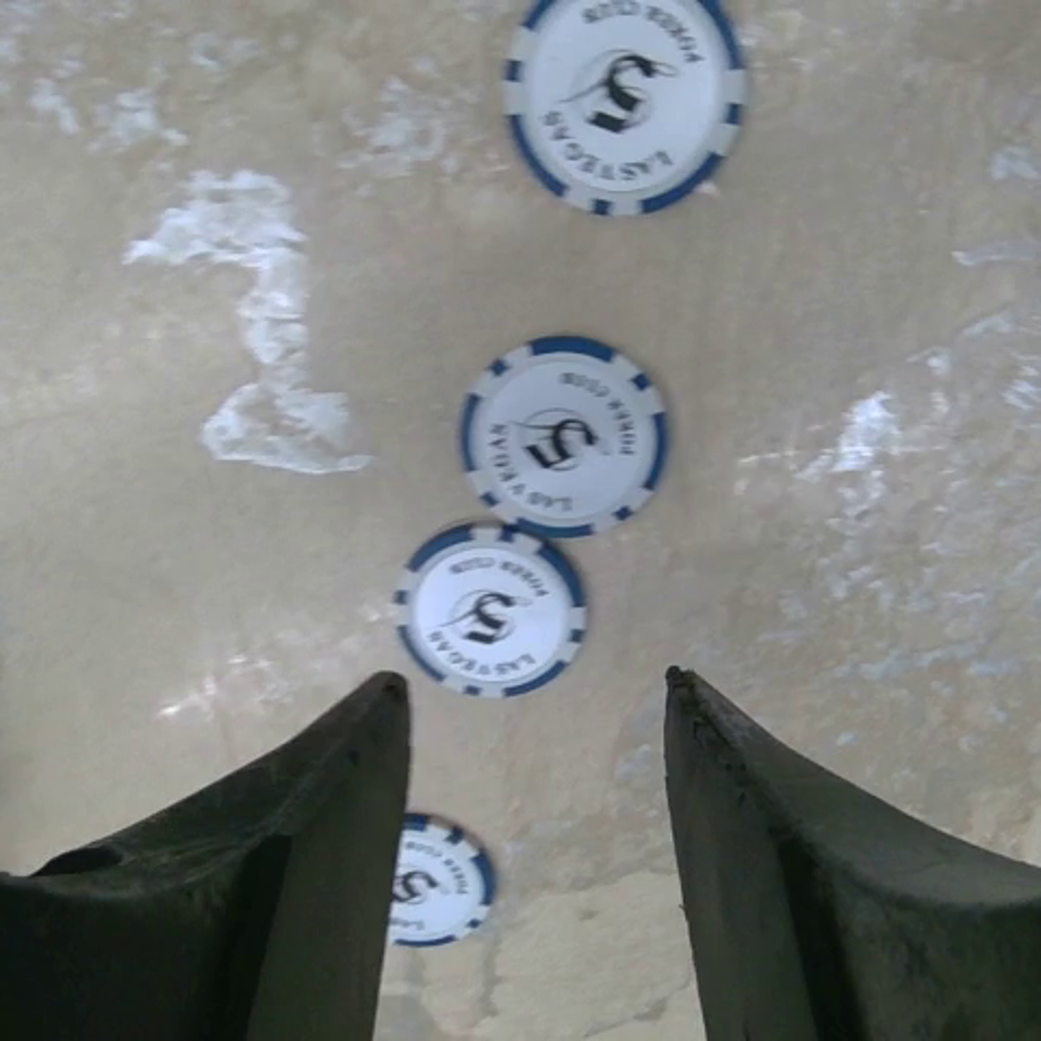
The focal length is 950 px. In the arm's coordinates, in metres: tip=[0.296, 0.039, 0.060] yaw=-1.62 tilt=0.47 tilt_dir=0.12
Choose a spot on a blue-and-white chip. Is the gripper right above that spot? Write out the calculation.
Blue-and-white chip: pixel (621, 70)
Spot straight below the gripper: (556, 581)
Gap right in the picture ≈ 0.011 m
Gap up in the picture ≈ 0.095 m
Picture right, in the arm's axes = (cos(yaw), sin(yaw)) = (cos(-1.62), sin(-1.62)) = (-0.049, -0.999)
Picture up, in the arm's axes = (-sin(yaw), cos(yaw)) = (0.999, -0.049)
Move = gap right * picture right + gap up * picture up = 0.011 * (-0.049, -0.999) + 0.095 * (0.999, -0.049) = (0.094, -0.016) m
Goal = tip + move = (0.296, 0.039) + (0.094, -0.016) = (0.390, 0.023) m
Length of the move = sqrt(0.094^2 + (-0.016)^2) = 0.095 m
Lined up (within 0.02 m)? 0.095 >= 0.02, so no
